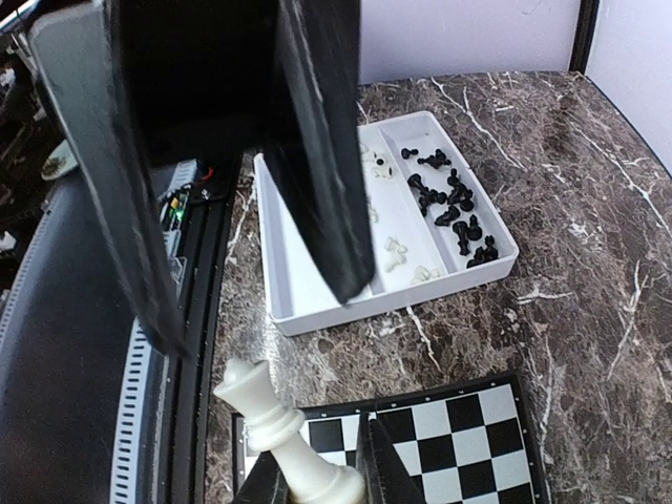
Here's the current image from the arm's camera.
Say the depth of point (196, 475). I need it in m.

approx. 0.307 m

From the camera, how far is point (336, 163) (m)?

approx. 0.069 m

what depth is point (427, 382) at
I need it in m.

approx. 0.325 m

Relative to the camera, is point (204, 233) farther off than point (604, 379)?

yes

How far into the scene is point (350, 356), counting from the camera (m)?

approx. 0.356 m

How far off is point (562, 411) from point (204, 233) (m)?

approx. 0.495 m

